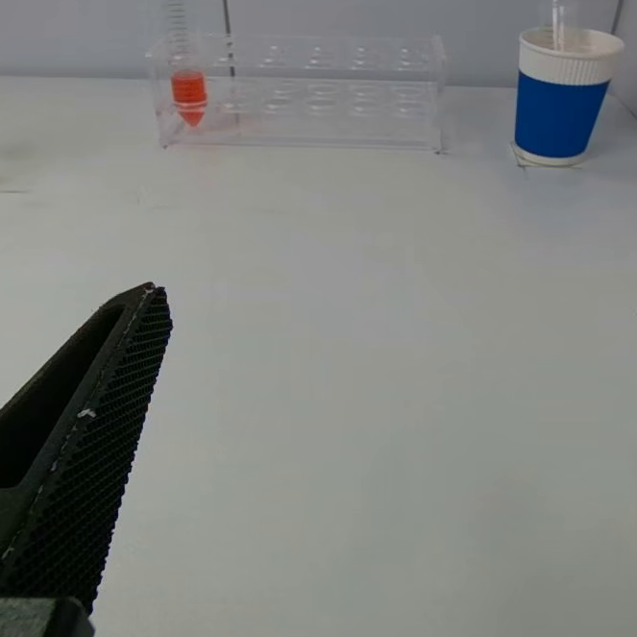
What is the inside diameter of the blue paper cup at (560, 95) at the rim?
~6.5cm.
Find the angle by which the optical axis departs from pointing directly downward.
~52°.
